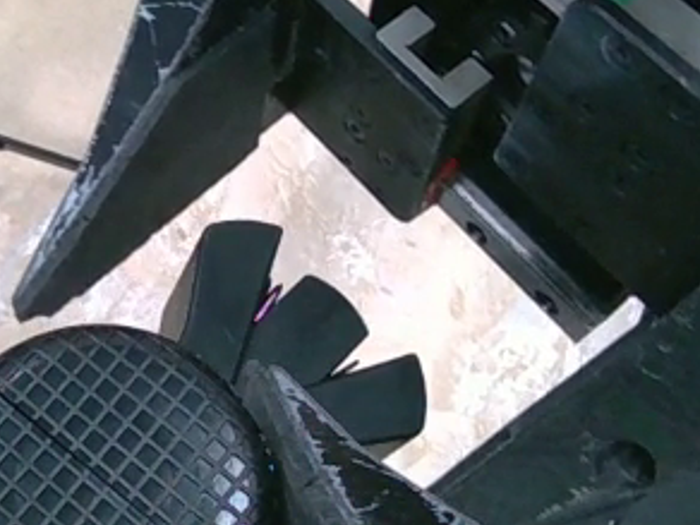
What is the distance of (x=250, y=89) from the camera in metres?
0.21

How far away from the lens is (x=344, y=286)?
0.44m

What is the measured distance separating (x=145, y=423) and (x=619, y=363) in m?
0.08

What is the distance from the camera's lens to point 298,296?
0.629ft

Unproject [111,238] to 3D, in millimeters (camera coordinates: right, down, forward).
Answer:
(-51, -5, 214)

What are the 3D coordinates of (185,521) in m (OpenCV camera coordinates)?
(-0.017, 0.026, 0.103)

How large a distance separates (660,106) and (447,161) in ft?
0.22

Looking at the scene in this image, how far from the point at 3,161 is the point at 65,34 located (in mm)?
69

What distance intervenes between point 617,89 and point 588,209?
0.03 metres

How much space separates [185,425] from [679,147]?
81 millimetres

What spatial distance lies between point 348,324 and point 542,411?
0.138 ft

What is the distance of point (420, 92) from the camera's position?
19.3 centimetres

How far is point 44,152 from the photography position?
0.43m

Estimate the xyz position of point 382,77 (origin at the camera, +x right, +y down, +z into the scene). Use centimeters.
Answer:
(0.5, -3.5, 19.8)

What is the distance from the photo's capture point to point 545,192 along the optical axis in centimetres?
18.2

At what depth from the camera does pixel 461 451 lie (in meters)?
0.43

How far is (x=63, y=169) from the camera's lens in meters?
0.44

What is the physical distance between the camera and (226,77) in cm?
19.9
